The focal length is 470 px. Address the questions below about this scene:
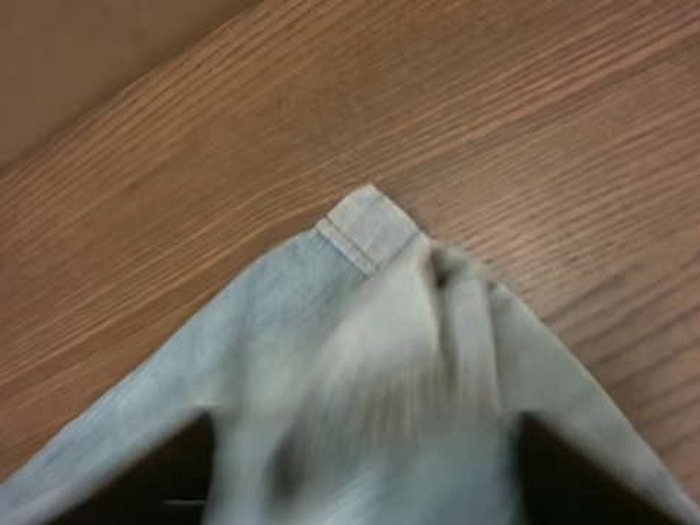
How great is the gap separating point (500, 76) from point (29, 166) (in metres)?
0.333

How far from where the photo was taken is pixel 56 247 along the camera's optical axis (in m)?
0.325

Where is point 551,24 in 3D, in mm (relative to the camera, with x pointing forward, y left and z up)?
(240, -105, 124)

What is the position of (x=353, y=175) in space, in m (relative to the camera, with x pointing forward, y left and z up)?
(0.261, -0.002, 0.048)

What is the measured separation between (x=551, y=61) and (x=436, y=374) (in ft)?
0.548

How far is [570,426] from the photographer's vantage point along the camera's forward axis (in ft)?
0.641

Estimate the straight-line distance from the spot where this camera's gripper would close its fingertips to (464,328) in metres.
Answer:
0.125

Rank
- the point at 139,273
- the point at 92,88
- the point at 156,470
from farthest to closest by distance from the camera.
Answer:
the point at 92,88 → the point at 139,273 → the point at 156,470

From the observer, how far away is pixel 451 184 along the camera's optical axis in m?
0.241

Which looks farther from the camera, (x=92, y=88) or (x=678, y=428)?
(x=92, y=88)

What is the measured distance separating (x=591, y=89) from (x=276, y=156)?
17.2cm

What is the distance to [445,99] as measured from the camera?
25.2cm

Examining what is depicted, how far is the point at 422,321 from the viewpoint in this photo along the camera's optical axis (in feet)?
0.712

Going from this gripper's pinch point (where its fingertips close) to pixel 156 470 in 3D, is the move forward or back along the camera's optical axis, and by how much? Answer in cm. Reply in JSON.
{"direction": "back", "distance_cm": 2.4}

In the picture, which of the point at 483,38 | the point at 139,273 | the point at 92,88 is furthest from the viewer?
the point at 92,88

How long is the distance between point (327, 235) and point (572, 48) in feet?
0.516

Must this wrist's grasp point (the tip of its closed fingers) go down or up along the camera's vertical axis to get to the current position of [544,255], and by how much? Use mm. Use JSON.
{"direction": "up", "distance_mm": 37}

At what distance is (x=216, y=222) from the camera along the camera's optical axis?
0.936 ft

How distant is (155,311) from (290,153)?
12.4 cm

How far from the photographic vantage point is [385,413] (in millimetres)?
215

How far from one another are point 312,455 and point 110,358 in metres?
0.149

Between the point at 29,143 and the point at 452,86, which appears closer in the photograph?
the point at 452,86

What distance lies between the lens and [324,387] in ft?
0.749

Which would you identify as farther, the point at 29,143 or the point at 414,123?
the point at 29,143

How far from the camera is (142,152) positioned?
12.50 inches

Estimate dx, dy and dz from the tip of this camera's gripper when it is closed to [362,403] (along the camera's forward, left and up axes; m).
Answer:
(0.125, -0.003, -0.031)

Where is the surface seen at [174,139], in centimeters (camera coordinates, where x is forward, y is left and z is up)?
(31.0, 11.4, 8.0)
